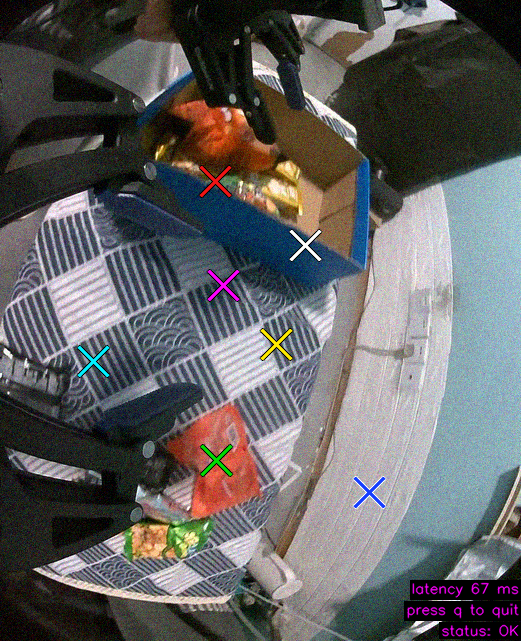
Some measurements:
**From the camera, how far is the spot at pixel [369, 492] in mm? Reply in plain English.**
Seen from the camera, the spot at pixel [369, 492] lies at a depth of 566mm.

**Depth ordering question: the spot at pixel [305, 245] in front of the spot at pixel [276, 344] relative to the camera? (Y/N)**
Y

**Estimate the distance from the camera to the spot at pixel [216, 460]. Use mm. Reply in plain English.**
The spot at pixel [216, 460] appears at a camera distance of 249mm.

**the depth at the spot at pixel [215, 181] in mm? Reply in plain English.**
The estimated depth of the spot at pixel [215, 181] from the camera is 251mm.

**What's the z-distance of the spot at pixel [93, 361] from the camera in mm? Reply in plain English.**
The depth of the spot at pixel [93, 361] is 226mm.

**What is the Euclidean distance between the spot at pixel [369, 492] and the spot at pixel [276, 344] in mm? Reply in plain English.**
In the real scene, the spot at pixel [369, 492] and the spot at pixel [276, 344] are separated by 662mm, point to point.

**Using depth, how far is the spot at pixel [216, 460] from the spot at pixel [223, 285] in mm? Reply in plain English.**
distance from the spot at pixel [216, 460] to the spot at pixel [223, 285] is roughly 211mm

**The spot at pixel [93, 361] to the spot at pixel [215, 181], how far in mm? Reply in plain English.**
A string stretched from the spot at pixel [93, 361] to the spot at pixel [215, 181] would measure 245mm.

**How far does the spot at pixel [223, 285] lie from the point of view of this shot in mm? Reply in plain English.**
The camera sees the spot at pixel [223, 285] at a depth of 295mm.

